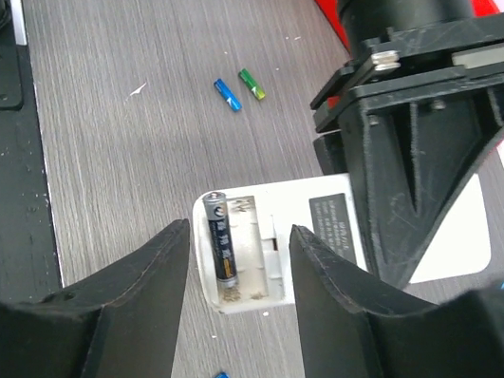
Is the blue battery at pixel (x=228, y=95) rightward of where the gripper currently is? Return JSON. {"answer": false}
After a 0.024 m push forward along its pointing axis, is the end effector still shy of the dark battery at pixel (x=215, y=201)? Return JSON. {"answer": false}
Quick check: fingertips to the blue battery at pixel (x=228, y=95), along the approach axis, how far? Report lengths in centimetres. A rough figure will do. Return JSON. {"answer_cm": 28}
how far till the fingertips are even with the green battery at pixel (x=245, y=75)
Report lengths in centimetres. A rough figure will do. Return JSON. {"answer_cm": 31}
